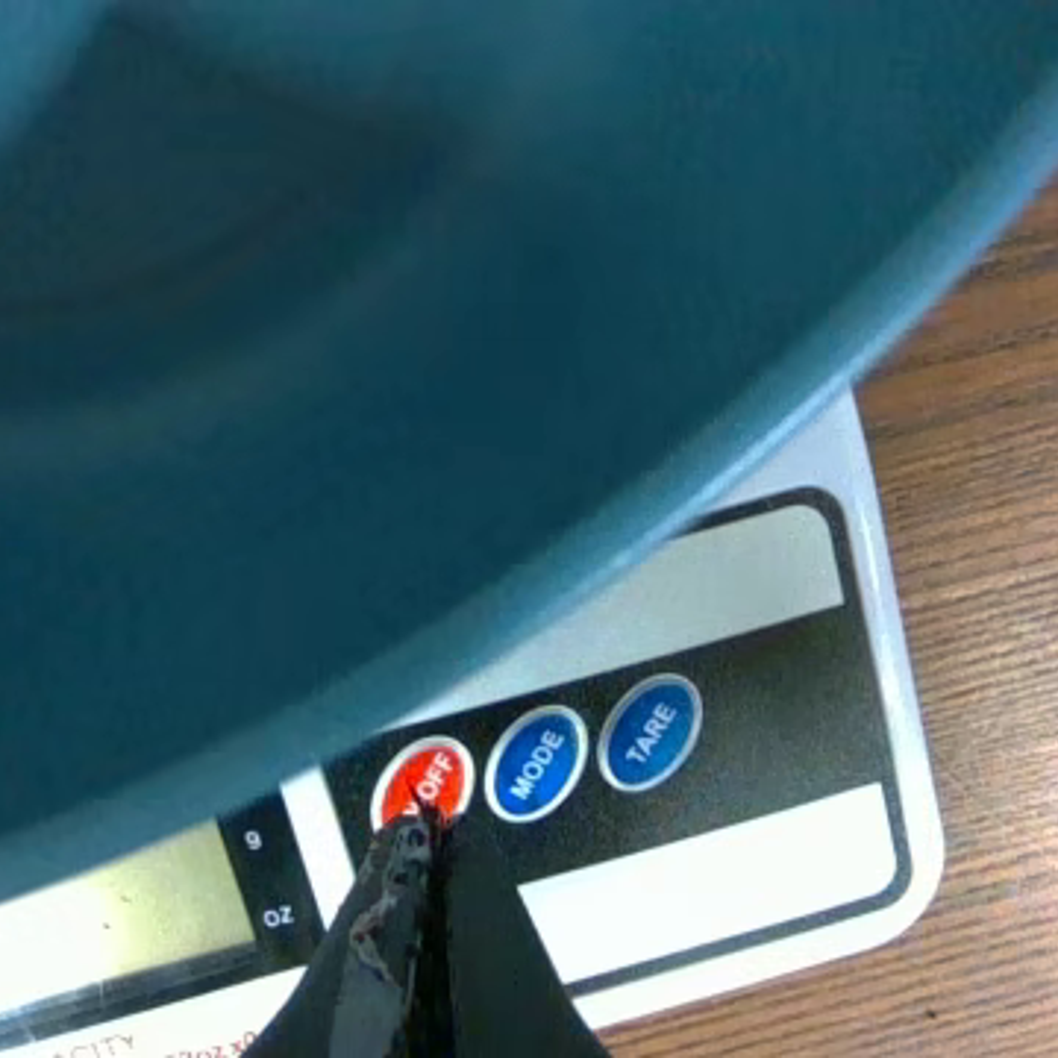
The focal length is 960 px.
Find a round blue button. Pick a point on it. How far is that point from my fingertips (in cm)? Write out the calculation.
Where the fingertips would meet: at (444, 867), depth: about 9.5 cm
Round blue button: at (650, 730), depth: about 11.7 cm
Ahead = object depth - fingertip depth = 11.7 - 9.5 = 2.2 cm
Right of the fingertips: about 2.5 cm
Down from the fingertips: about -0.9 cm
Distance = sqrt(ahead^2 + right^2 + down^2) = sqrt(2.2^2 + 2.5^2 + (-0.9)^2) = 3.4 cm
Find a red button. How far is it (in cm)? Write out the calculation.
Position in the image: (430, 768)
Edge pixels: (377, 786), (470, 771)
Size in pixels = sqrt((470 - 377)^2 + (786 - 771)^2) = 94 px
True size: about 1.2 cm
Distance from the camera = focal length * true size / size in pixels = 960 * 1.2 / 94 = 12.3 cm
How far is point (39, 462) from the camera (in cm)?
8.0
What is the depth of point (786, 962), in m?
0.124
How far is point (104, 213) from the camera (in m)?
0.101
